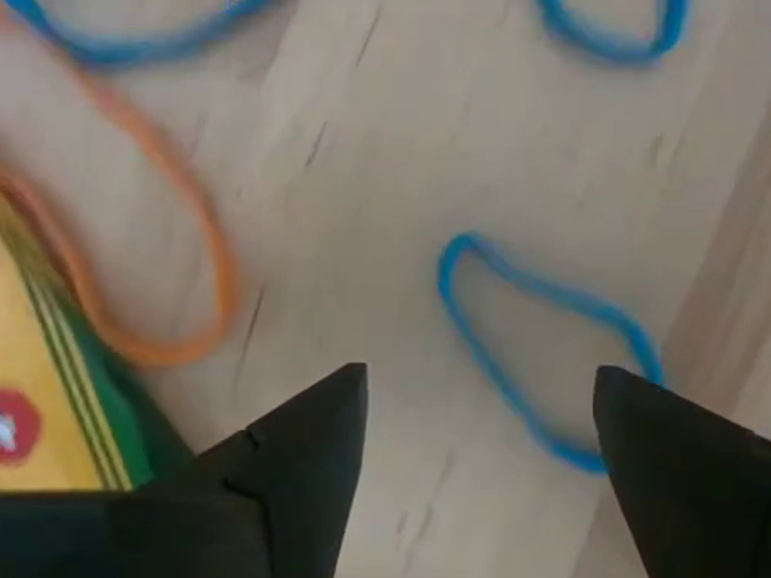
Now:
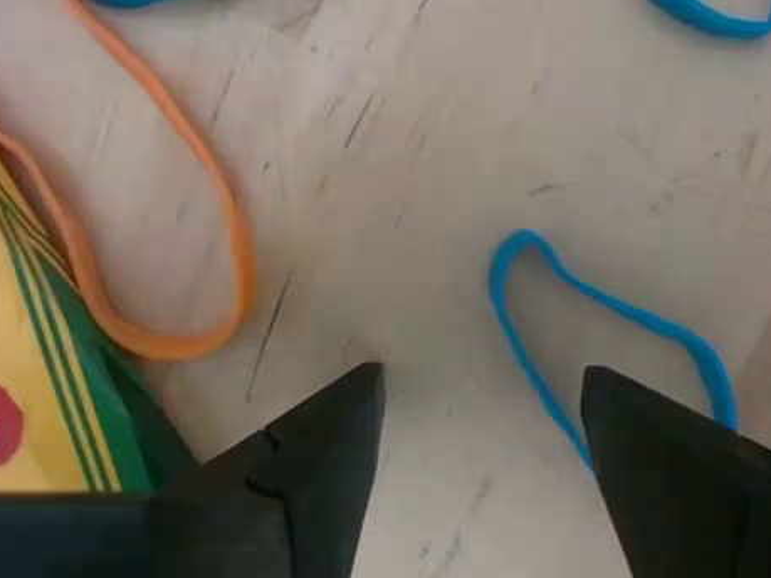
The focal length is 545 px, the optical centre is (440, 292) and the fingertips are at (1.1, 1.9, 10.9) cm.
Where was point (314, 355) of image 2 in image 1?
[292, 354]
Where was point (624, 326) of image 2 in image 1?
[560, 312]
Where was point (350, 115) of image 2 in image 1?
[307, 142]
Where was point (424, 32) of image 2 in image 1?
[363, 72]
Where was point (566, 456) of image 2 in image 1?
[521, 432]
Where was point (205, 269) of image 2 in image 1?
[192, 283]
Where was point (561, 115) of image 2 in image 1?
[490, 132]
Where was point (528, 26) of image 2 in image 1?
[452, 62]
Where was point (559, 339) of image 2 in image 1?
[502, 325]
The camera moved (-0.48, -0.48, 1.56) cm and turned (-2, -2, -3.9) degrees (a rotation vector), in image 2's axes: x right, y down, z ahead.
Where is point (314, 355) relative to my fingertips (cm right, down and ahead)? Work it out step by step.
Same point in image 1: (292, 354)
Lens distortion: small
With the camera's turn undone = (292, 354) rotated by (2, 2, 3.9) degrees = (309, 325)
Shift in y = 325 - 355 = -30 px
Pixels from centre = 325 - 292 = 33 px
Depth = (focal length * move down - pixels from centre * move ahead) / shift = (545 * (-0.48) - 33 * 1.56) / (-30) = (-261.6 - 51.48) / (-30) = -313.08 / (-30) = 10.4 cm
Right of the camera = (x - centre x) * depth / focal length = (314 - 440) * 10.4 / 545 = -2.4 cm
Down from the camera = (y - centre y) * depth / focal length = (355 - 292) * 10.4 / 545 = 1.2 cm
From the fingertips = (right, down, depth) - fingertips = (-2.4, 1.2, 10.4) - (1.1, 1.9, 10.9) = (-3.5, -0.7, -0.5) cm
Is that point where the fingertips would close? maybe
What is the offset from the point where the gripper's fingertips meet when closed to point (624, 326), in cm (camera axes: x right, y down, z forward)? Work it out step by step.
Same point in image 1: (560, 312)
Lens distortion: small
With the camera's turn undone = (560, 312) rotated by (2, 2, 3.9) degrees = (579, 302)
Shift in x = 579 - 624 = -45 px
Pixels from centre = 579 - 440 = 139 px
Depth = (focal length * move right - pixels from centre * move ahead) / shift = (545 * (-0.48) - 139 * 1.56) / (-45) = (-261.6 - 216.84) / (-45) = -478.44 / (-45) = 10.6 cm
Right of the camera = (x - centre x) * depth / focal length = (624 - 440) * 10.6 / 545 = 3.6 cm
Down from the camera = (y - centre y) * depth / focal length = (326 - 292) * 10.6 / 545 = 0.7 cm
From the fingertips = (right, down, depth) - fingertips = (3.6, 0.7, 10.6) - (1.1, 1.9, 10.9) = (2.5, -1.2, -0.3) cm
Is that point where the fingertips would close? maybe
